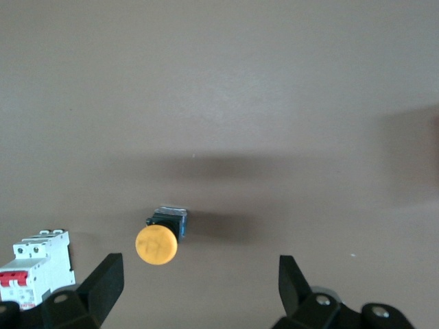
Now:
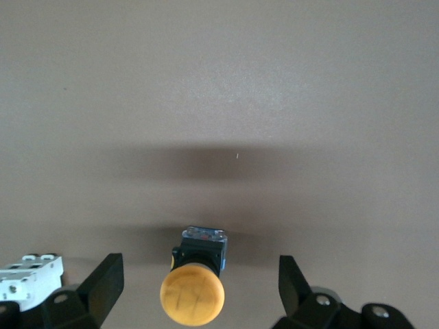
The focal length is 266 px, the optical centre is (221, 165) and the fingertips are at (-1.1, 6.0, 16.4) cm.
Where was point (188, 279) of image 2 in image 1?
[152, 233]
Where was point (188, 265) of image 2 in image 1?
[154, 225]
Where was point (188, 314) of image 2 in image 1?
[154, 256]
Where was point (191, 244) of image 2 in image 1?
[160, 216]
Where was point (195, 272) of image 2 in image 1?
[157, 228]
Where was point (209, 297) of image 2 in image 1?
[166, 245]
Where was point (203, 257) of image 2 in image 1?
[166, 223]
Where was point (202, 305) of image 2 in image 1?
[162, 250]
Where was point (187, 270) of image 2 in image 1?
[152, 227]
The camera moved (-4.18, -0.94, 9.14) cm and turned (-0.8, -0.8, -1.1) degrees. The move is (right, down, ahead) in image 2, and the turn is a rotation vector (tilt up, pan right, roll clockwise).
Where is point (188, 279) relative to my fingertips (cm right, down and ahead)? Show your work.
Same point in image 1: (152, 233)
Lens distortion: small
With the camera's turn undone = (152, 233) rotated by (0.8, 0.8, 1.1) degrees = (155, 228)
Parallax in y = 228 − 279 = -51 px
Pixels from centre = 228 − 165 = 63 px
Depth = (focal length × move down − pixels from centre × move ahead) ÷ parallax = (266 × (-0.94) − 63 × 9.14) ÷ (-51) = (-250.04 − 575.82) ÷ (-51) = -825.86 ÷ (-51) = 16.2 cm
Right of the camera = (x − centre x) × depth ÷ focal length = (188 − 221) × 16.2 ÷ 266 = -2.0 cm
Down from the camera = (y − centre y) × depth ÷ focal length = (279 − 165) × 16.2 ÷ 266 = 6.9 cm
Offset = (right, down, depth) − fingertips = (-2.0, 6.9, 16.2) − (-1.1, 6.0, 16.4) = (-0.9, 0.9, -0.2) cm
Between the fingers? maybe
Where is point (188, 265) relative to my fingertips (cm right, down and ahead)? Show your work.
Same point in image 1: (154, 225)
Lens distortion: small
With the camera's turn undone = (154, 225) rotated by (0.8, 0.8, 1.1) degrees = (157, 220)
Parallax in y = 220 − 265 = -45 px
Pixels from centre = 220 − 165 = 55 px
Depth = (focal length × move down − pixels from centre × move ahead) ÷ parallax = (266 × (-0.94) − 55 × 9.14) ÷ (-45) = (-250.04 − 502.7) ÷ (-45) = -752.74 ÷ (-45) = 16.7 cm
Right of the camera = (x − centre x) × depth ÷ focal length = (188 − 221) × 16.7 ÷ 266 = -2.1 cm
Down from the camera = (y − centre y) × depth ÷ focal length = (265 − 165) × 16.7 ÷ 266 = 6.3 cm
Offset = (right, down, depth) − fingertips = (-2.1, 6.3, 16.7) − (-1.1, 6.0, 16.4) = (-1.0, 0.3, 0.3) cm
Between the fingers? yes
